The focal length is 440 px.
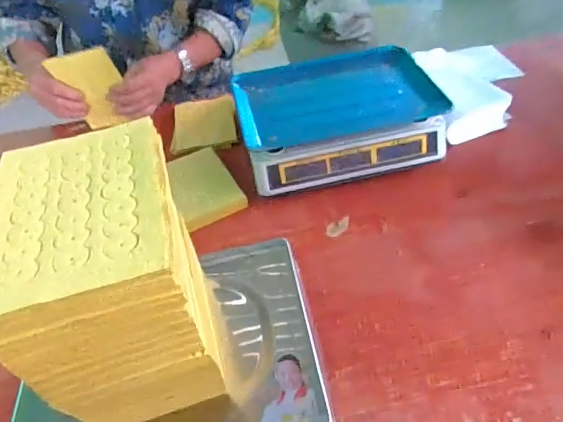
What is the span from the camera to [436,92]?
2.269 feet

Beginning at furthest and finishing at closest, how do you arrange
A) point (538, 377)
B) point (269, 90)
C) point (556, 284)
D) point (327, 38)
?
point (327, 38), point (269, 90), point (556, 284), point (538, 377)

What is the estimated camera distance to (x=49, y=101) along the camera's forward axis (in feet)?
2.719

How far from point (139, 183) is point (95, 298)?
91 mm

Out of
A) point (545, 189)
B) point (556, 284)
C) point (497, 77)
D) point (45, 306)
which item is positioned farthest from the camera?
point (497, 77)

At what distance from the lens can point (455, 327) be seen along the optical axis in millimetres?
529

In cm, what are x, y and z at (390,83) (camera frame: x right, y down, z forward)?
(18.5, -21.7, 74.6)

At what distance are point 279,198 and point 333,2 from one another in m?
1.176

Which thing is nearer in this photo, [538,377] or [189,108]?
[538,377]

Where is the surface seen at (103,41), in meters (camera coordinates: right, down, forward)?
(-0.368, -0.351, 0.917)

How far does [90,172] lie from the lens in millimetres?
336

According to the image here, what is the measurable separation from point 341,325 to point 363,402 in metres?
0.099

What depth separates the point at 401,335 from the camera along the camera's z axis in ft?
1.753

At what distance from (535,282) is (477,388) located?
166 millimetres

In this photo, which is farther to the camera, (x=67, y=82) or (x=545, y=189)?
(x=67, y=82)

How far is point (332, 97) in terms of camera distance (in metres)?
0.765

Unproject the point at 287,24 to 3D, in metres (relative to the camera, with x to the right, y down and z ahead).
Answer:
(0.026, -0.752, 1.778)

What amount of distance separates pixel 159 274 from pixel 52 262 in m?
0.071

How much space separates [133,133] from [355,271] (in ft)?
1.208

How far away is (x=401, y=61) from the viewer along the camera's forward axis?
2.516 feet

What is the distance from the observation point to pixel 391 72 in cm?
76.1

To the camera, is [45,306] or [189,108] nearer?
[45,306]

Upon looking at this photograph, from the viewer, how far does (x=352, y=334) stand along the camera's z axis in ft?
1.795
